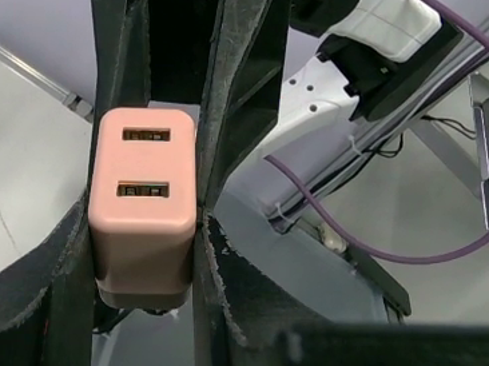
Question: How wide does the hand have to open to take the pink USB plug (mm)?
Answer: About 24mm

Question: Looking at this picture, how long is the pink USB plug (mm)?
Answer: About 54mm

